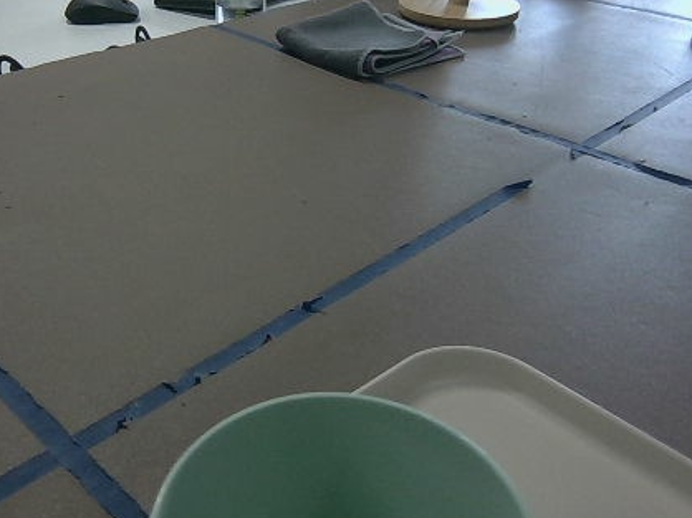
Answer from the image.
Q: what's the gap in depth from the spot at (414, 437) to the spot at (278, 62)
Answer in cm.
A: Measured from the camera, the spot at (278, 62) sits behind the spot at (414, 437) by 48.4 centimeters.
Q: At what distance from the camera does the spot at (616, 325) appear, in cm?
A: As far as I can tell, the spot at (616, 325) is 36.5 centimeters from the camera.
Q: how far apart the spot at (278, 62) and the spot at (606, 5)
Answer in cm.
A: The estimated distance from the spot at (606, 5) to the spot at (278, 62) is 43.1 centimeters.
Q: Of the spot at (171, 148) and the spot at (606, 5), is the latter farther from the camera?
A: Yes
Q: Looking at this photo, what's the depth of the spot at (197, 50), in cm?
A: The z-distance from the camera to the spot at (197, 50) is 68.7 centimeters.
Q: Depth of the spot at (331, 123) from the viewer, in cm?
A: Relative to the camera, the spot at (331, 123) sits at a depth of 55.5 centimeters.
